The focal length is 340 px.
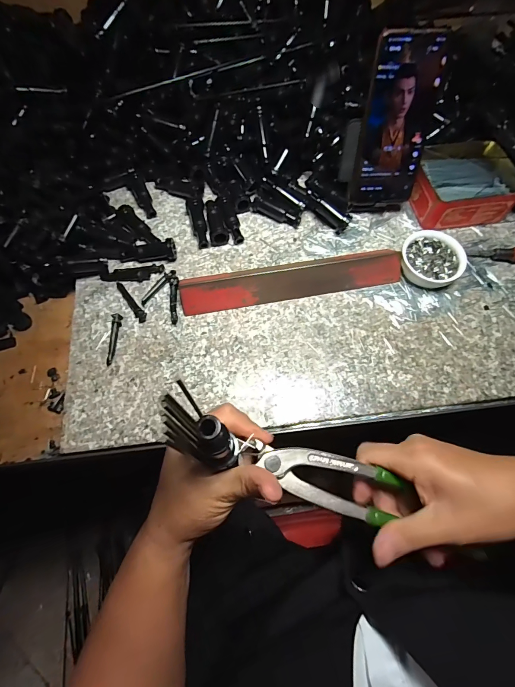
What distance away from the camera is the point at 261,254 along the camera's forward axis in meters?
0.433

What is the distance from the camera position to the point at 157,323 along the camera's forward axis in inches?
15.27

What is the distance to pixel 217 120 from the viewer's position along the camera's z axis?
45.9cm

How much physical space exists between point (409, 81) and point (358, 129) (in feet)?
0.205

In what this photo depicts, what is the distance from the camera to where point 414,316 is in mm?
400

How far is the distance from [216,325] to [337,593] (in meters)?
0.268

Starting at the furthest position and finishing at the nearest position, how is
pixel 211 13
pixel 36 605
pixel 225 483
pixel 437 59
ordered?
1. pixel 36 605
2. pixel 211 13
3. pixel 437 59
4. pixel 225 483

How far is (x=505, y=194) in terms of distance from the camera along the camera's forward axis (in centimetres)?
43.4

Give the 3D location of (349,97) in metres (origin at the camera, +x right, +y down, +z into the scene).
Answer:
(0.121, -0.323, 0.451)

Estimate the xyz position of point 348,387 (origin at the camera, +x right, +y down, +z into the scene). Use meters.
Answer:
(0.096, 0.047, 0.362)

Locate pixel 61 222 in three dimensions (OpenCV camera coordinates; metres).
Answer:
(-0.235, -0.145, 0.412)

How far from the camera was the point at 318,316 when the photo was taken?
1.303 feet

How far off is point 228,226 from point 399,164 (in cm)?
22.1

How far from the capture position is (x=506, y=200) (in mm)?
433

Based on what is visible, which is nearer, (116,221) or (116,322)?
(116,322)

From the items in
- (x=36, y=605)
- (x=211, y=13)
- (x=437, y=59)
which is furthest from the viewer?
(x=36, y=605)

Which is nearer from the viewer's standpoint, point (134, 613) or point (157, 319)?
point (134, 613)

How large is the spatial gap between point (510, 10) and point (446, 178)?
1.058 feet

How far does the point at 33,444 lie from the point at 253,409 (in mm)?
230

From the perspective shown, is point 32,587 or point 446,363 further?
point 32,587

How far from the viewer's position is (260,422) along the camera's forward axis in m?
0.345

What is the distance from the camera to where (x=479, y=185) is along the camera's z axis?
449 mm

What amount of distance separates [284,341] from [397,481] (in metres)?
0.182
